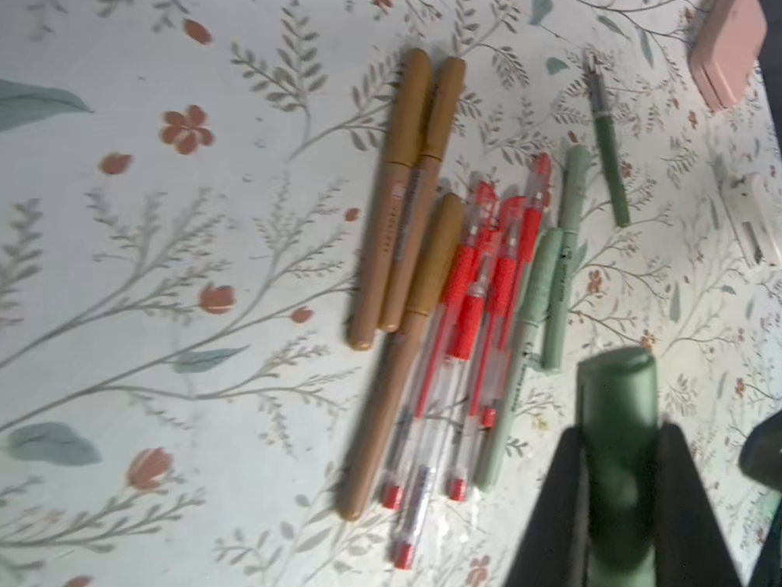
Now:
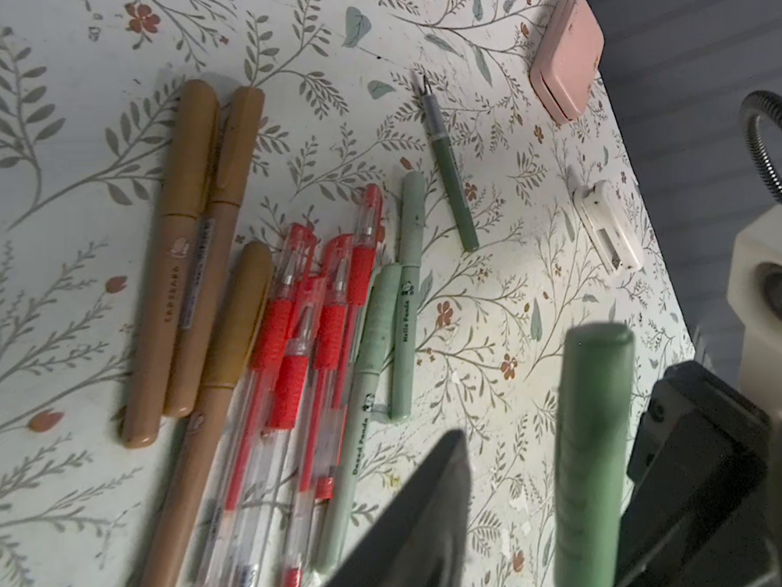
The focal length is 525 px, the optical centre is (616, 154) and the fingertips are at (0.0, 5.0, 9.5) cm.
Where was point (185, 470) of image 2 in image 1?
[389, 376]
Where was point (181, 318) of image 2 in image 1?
[395, 250]
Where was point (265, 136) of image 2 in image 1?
[463, 102]
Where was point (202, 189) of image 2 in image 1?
[416, 143]
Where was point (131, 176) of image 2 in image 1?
[367, 126]
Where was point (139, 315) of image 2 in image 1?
[366, 243]
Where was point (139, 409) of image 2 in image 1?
[362, 319]
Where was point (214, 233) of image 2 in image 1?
[421, 182]
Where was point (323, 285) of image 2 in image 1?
[499, 238]
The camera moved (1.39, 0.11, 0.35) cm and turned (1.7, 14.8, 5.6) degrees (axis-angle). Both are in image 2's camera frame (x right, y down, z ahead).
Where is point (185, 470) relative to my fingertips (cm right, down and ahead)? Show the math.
Match in image 1: (389, 376)
Lens distortion: small
With the camera's turn undone = (389, 376) rotated by (-1.7, -14.8, -5.6) degrees = (228, 465)
Disparity in x = 228 - 185 = 43 px
Pixels from centre = 228 - 616 = -388 px
Depth = (focal length * move right - pixels from centre * move ahead) / disparity = (525 * 1.39 - (-388) * 0.35) / 43 = (729.75 - (-135.8)) / 43 = 865.55 / 43 = 20.1 cm
Right of the camera ~ -16.5 cm
Down from the camera ~ 11.3 cm
Offset = (right, down, depth) - fingertips = (-16.5, 11.3, 20.1) - (0.0, 5.0, 9.5) = (-16.5, 6.3, 10.6) cm
Would the fingertips close on that exact spot? no
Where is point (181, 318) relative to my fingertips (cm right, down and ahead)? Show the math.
Match in image 1: (395, 250)
Lens distortion: small
With the camera's turn undone = (395, 250) rotated by (-1.7, -14.8, -5.6) degrees = (223, 315)
Disparity in x = 223 - 181 = 42 px
Pixels from centre = 223 - 616 = -393 px
Depth = (focal length * move right - pixels from centre * move ahead) / disparity = (525 * 1.39 - (-393) * 0.35) / 42 = (729.75 - (-137.55)) / 42 = 867.3 / 42 = 20.6 cm
Right of the camera ~ -17.1 cm
Down from the camera ~ 6.1 cm
Offset = (right, down, depth) - fingertips = (-17.1, 6.1, 20.6) - (0.0, 5.0, 9.5) = (-17.1, 1.1, 11.1) cm
Would the fingertips close on that exact spot? no
